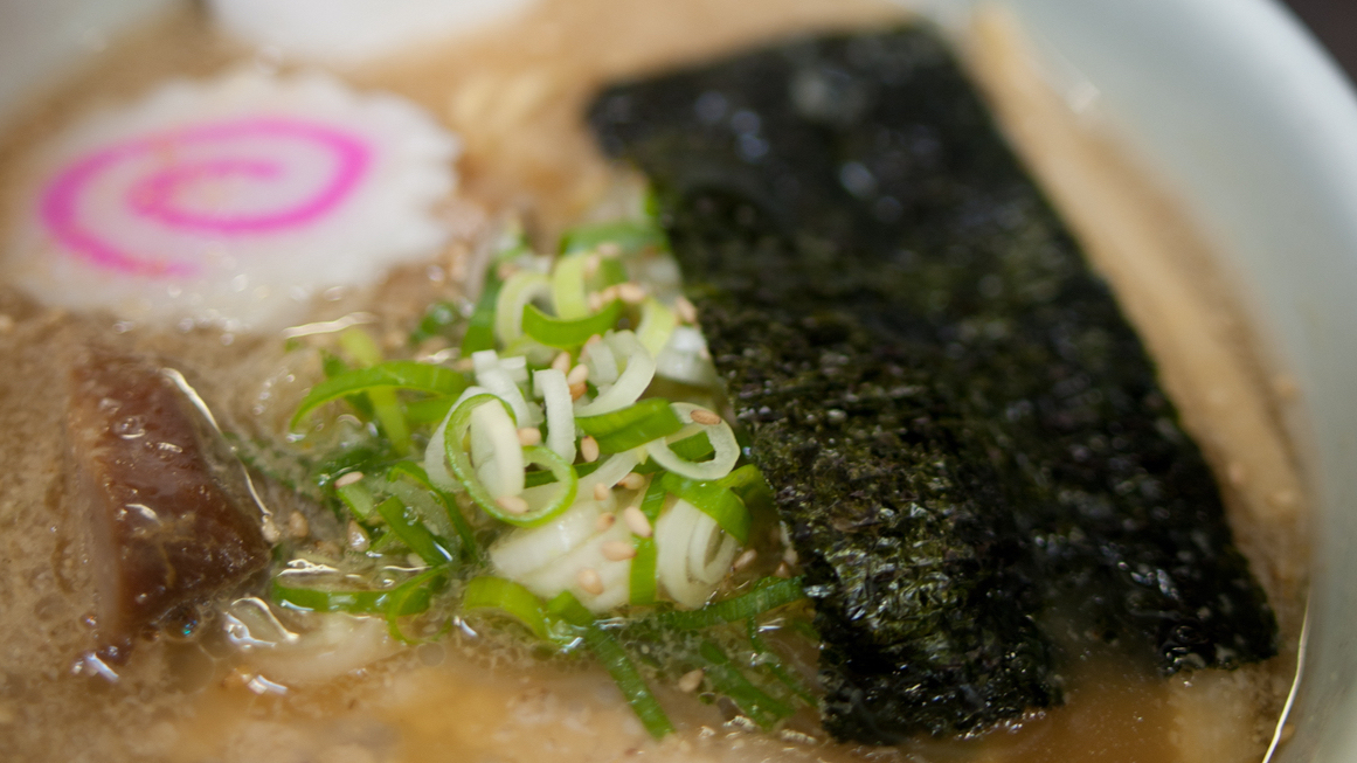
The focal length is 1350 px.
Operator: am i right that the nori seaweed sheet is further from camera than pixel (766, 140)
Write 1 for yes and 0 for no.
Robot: 0
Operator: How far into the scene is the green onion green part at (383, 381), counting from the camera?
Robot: 0.129 m.
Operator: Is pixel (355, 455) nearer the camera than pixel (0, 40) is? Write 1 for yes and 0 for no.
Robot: 1
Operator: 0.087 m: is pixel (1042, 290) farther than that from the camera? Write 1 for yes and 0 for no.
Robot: 1
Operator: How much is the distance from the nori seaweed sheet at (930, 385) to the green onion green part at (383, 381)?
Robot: 0.054 m.
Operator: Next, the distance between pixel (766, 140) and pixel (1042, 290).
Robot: 0.042 m.
